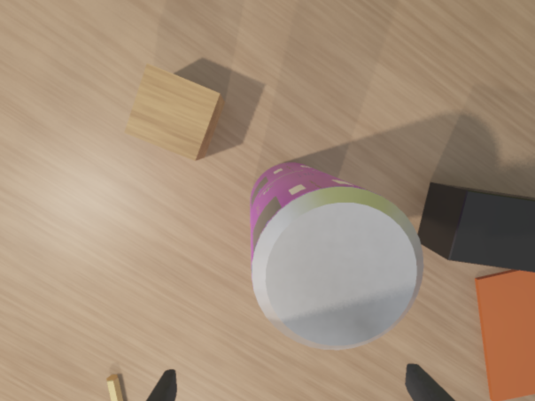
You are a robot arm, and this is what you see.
### alignment move for the can, in metres? Answer in a sentence.
The sideways and vertical offset from the gripper's axis to the can is 0.012 meters to the right and 0.032 meters up.

### Tell me how far the end effector's fingertips are from the block seen at [479, 227]. Give it in metres. Answer in a sentence.
The block seen at [479, 227] lies roughly 0.158 meters from the fingertips.

### To point my fingers straight at the block seen at [174, 113], up or down in my image? Answer in a sentence.
In the wrist camera frame, the gripper points at the block seen at [174, 113] by going up.

### Are you pointing at the spot at [205, 274] closely enough that the miss is under 0.027 meters?
No.

